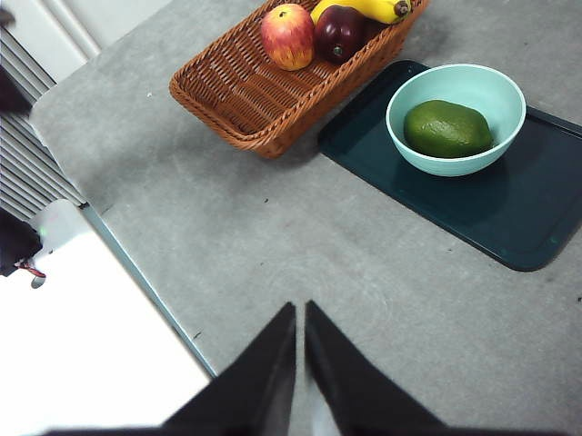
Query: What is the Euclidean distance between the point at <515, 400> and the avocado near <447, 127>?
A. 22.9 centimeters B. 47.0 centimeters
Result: A
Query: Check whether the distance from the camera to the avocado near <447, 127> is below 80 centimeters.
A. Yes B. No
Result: A
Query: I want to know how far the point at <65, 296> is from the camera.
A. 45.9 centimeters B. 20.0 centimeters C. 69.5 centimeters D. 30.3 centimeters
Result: A
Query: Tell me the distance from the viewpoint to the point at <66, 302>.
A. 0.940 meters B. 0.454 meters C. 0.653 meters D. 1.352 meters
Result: B
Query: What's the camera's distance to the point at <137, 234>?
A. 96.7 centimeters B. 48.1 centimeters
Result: B
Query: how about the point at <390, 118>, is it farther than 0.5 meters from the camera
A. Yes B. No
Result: B
